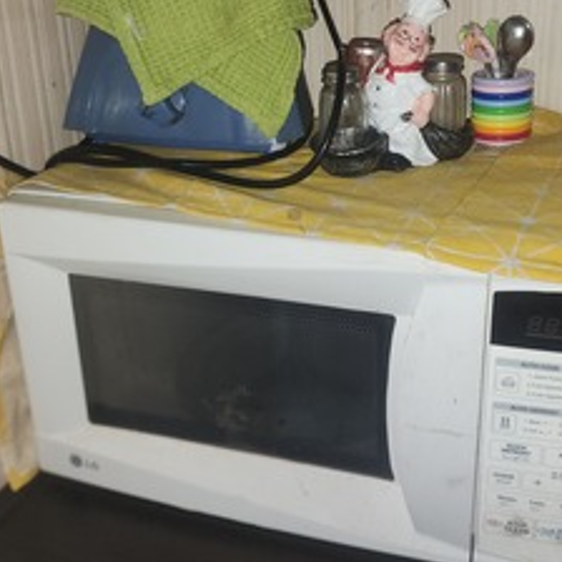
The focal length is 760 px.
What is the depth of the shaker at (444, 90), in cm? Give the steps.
Opposite edges: (442, 52), (452, 129)
True span ≈ 6.4 cm
Apparent span = √((452 - 442)² + (129 - 52)²) = 78 px
Distance = focal length × true span / apparent span = 760 × 6.4 / 78 = 62.4 cm
